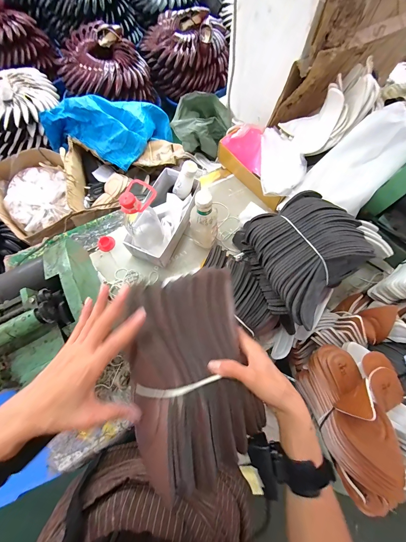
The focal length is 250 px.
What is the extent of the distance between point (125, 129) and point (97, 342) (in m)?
1.236

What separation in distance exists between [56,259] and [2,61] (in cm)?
179.3

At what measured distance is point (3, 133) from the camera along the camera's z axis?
131.1 cm

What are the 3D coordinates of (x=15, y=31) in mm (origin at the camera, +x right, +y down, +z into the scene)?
(-1096, -1396, 1444)

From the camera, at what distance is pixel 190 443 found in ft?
0.890

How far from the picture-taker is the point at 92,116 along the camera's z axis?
4.114 ft

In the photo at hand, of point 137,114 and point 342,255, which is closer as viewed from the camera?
point 342,255

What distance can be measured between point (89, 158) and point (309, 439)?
1.382 m

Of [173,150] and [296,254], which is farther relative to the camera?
[173,150]

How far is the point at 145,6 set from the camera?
1.699m

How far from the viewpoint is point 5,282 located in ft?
1.771

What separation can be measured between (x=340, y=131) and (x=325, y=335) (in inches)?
22.31

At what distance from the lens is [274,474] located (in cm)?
31.3

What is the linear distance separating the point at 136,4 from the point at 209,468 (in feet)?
8.449

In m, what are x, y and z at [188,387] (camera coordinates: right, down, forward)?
(-0.017, 0.135, 0.286)

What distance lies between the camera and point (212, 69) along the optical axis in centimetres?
152.2

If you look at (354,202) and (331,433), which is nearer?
(331,433)

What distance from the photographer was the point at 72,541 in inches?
13.05

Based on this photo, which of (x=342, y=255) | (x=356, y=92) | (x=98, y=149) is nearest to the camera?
(x=342, y=255)

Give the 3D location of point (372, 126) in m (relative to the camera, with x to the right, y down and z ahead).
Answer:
(0.423, -0.359, 0.616)

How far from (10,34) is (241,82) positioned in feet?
5.092

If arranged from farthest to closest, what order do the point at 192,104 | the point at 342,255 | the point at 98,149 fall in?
the point at 98,149
the point at 192,104
the point at 342,255

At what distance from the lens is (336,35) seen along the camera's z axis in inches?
23.30
